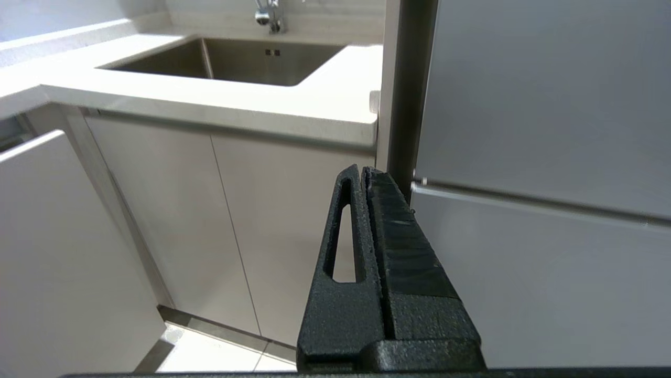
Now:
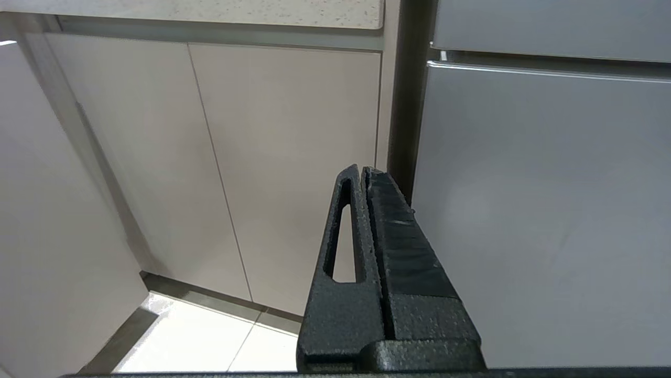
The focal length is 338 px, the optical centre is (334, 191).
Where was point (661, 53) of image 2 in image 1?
[587, 200]
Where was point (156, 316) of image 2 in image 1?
[172, 346]
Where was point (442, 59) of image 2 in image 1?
[423, 184]
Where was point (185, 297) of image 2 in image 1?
[198, 327]
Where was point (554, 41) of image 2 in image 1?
[508, 184]
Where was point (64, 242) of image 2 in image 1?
[97, 292]
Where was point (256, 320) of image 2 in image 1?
[263, 350]
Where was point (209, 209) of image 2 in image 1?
[224, 261]
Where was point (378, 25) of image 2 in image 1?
[372, 142]
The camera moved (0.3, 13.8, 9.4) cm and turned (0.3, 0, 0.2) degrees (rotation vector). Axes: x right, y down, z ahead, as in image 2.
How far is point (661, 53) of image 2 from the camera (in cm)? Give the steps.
Match in image 1: (587, 200)
Lens distortion: too large to triangulate
Depth by eye ≈ 30.4 cm
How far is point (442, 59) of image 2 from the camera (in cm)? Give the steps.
Match in image 1: (423, 184)
Lens distortion: small
Corrected for the turn = (423, 184) rotated by (-0.3, 0, -0.2) degrees = (423, 185)
Parallax in y = 185 - 59 = 126 px
Pixels from centre = 185 - 191 = -6 px
Depth = (focal length · move down - pixels from centre · move ahead) / parallax = (338 · 13.8 - (-6) · 9.4) / 126 = (4664.4 - (-56.4)) / 126 = 4720.8 / 126 = 37.5 cm
